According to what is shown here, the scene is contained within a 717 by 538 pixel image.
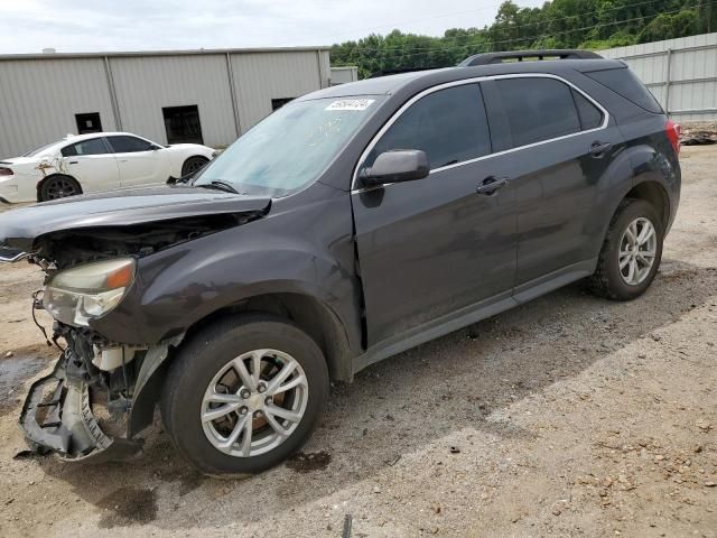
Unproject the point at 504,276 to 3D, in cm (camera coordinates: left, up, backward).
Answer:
(-94, -5, -359)

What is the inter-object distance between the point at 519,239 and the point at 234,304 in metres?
1.89

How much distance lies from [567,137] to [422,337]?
5.90 ft

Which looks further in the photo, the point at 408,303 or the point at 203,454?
the point at 408,303

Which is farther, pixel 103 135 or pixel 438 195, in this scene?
pixel 103 135

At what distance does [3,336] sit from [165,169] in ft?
27.6

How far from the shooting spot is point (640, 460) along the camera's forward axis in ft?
8.71

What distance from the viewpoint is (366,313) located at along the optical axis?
300 centimetres

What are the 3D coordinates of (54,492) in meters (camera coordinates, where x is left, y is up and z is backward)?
(1.50, -1.10, -2.78)

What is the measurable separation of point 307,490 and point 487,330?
2069 millimetres

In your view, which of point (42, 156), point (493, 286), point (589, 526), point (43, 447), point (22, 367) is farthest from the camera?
point (42, 156)

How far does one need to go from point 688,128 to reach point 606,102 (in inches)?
657

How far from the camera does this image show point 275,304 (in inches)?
116

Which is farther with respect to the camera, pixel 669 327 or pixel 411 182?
pixel 669 327

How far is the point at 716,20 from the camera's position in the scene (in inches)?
2480

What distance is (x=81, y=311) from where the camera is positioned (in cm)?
248

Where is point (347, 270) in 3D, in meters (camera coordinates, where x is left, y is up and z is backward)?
(0.06, -0.01, -2.90)

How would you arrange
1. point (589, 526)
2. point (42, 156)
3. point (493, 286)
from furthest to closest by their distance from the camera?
point (42, 156) > point (493, 286) > point (589, 526)

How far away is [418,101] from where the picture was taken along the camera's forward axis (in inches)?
129

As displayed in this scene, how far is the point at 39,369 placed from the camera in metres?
4.22

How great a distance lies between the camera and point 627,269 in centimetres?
441

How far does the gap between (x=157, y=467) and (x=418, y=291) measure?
1672 millimetres

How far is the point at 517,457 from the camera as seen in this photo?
275 centimetres
